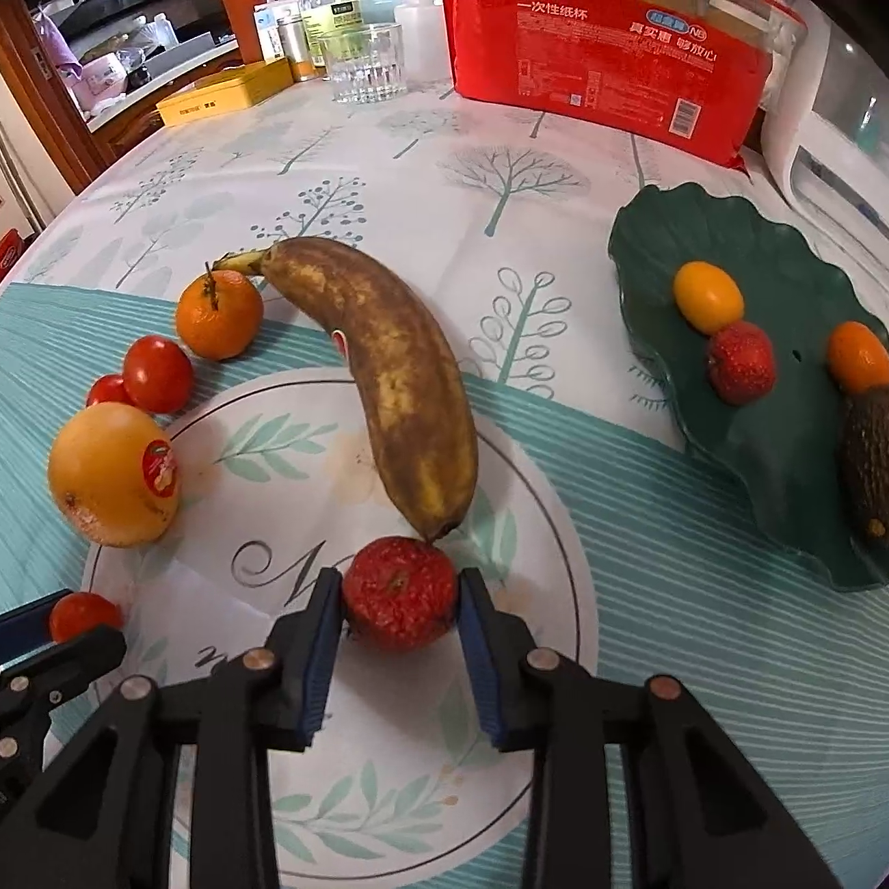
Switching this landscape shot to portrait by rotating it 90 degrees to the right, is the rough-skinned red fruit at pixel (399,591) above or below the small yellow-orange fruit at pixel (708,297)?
above
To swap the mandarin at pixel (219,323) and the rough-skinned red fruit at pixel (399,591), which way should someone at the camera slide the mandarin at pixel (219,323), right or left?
right
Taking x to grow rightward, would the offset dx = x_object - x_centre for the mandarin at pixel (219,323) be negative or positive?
negative
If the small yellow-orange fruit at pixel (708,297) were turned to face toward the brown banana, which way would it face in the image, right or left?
left
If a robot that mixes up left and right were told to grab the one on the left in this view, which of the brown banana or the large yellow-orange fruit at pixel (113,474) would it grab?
the brown banana
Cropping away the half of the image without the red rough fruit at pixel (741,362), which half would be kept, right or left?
right
